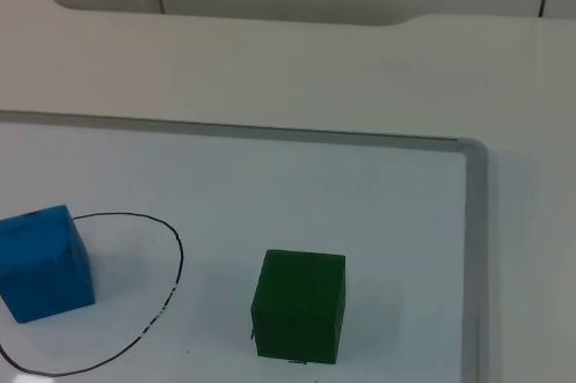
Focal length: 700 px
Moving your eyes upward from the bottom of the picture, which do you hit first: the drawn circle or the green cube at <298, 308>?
The green cube
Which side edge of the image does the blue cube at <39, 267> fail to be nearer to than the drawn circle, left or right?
Right
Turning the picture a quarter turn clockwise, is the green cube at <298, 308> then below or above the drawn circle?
Below
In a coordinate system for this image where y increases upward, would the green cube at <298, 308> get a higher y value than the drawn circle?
No
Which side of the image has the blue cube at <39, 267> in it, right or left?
Left
